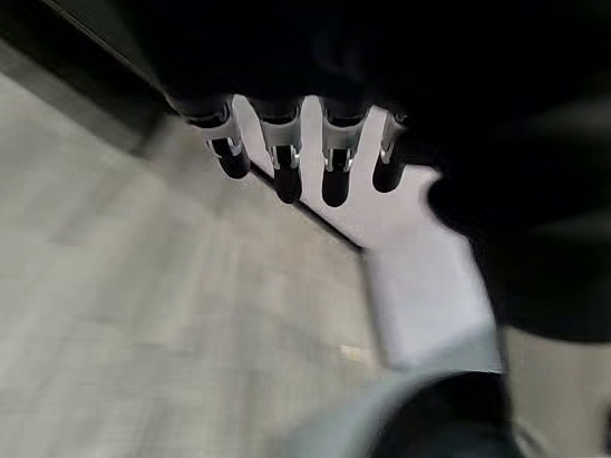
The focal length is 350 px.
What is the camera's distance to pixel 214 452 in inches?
25.53

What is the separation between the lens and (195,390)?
69.6 centimetres

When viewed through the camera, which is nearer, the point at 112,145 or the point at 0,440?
the point at 0,440

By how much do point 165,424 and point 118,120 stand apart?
78.0cm

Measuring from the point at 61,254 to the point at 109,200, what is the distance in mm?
192

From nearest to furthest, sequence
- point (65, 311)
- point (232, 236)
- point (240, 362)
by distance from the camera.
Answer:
1. point (65, 311)
2. point (240, 362)
3. point (232, 236)

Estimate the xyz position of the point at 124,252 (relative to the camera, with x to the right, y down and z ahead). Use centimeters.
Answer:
(-39.3, 5.2, 77.5)

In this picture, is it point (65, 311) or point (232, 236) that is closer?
point (65, 311)

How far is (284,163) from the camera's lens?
0.162 metres

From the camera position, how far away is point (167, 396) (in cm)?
65.4

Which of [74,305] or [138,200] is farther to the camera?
[138,200]

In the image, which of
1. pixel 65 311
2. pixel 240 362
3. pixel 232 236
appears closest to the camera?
pixel 65 311

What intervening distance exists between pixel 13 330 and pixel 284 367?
56.2 cm

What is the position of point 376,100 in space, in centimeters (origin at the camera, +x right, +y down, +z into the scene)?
(1.3, -2.4, 6.5)

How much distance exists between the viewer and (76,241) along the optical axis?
716 mm

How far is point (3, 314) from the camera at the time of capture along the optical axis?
1.848ft

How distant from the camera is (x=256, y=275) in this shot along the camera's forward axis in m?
1.011

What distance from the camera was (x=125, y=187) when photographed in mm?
880

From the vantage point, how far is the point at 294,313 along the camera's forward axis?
103.0 cm

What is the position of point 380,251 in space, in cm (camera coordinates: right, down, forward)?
(36.8, 10.9, 168.5)

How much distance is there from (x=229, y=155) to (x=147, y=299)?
0.684 meters

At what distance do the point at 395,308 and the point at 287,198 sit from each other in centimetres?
131.8

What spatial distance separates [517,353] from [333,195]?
0.110 metres
